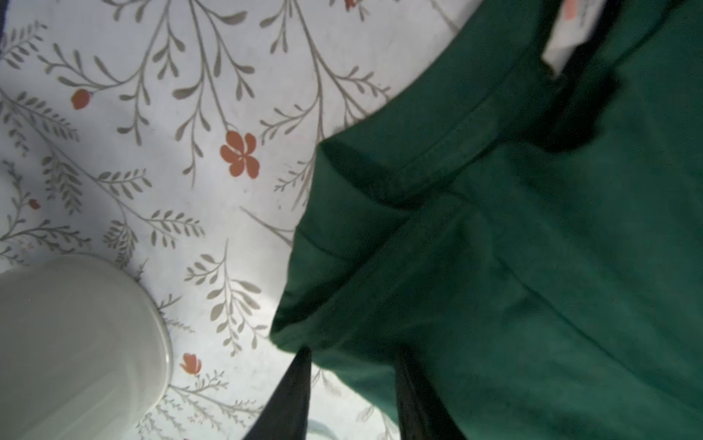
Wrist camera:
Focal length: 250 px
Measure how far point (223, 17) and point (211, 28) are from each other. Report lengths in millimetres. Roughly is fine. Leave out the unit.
7

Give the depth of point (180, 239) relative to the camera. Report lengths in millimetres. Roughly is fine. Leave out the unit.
115

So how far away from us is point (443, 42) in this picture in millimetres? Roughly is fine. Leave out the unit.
84

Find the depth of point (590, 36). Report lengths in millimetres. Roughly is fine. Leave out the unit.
73

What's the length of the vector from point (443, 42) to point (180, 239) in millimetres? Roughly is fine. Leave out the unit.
133

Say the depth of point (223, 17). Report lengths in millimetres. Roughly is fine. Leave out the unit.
94

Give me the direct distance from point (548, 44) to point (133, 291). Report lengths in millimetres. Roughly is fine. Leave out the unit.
191

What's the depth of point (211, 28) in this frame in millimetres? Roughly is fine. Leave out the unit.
96

